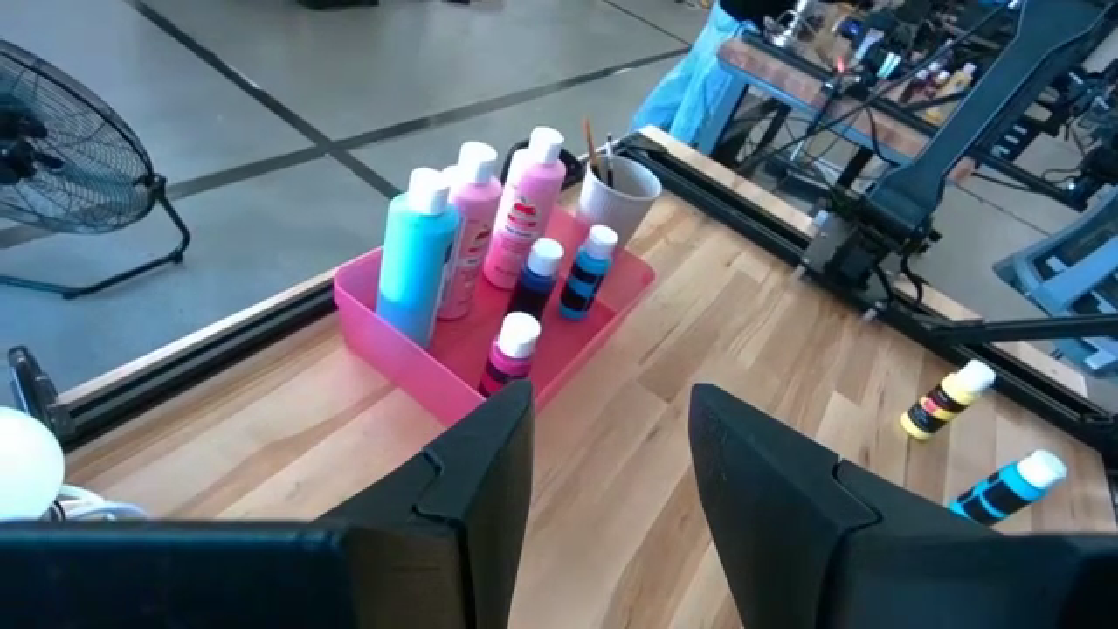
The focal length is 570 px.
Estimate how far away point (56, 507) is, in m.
0.273
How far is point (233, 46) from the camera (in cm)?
254.7
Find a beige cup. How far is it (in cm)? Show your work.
Location: (615, 207)
Edges: (586, 176), (645, 216)
Size in the image = √((645 − 586)² + (216 − 176)²) = 71 px
Actual size ≈ 7.4 cm
Depth = focal length × actual size ÷ size in the image = 570 × 7.4 ÷ 71 = 59.4 cm
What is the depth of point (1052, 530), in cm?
56.5
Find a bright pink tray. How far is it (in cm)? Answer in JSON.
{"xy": [437, 374], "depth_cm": 40.8}
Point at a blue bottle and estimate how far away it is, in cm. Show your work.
Location: (421, 229)
Edges: (383, 249), (451, 262)
Size in the image = √((451 − 383)² + (262 − 249)²) = 69 px
Actual size ≈ 4.9 cm
Depth = focal length × actual size ÷ size in the image = 570 × 4.9 ÷ 69 = 40.5 cm
